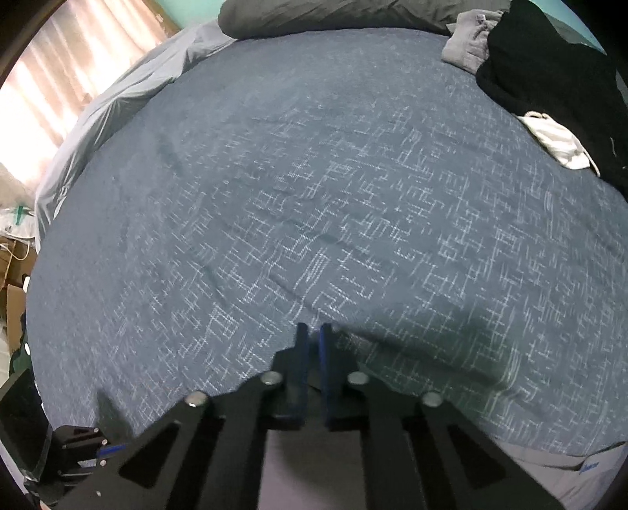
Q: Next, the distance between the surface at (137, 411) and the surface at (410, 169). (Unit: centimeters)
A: I'd say 31.2 cm.
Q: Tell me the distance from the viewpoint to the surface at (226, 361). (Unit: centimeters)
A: Roughly 14.5 cm from the viewpoint.
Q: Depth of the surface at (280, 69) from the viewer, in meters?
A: Approximately 0.308 m.
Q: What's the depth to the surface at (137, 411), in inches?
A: Approximately 5.8 in.
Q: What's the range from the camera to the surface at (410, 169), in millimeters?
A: About 167 mm from the camera.
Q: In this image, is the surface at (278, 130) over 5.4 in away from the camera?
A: yes
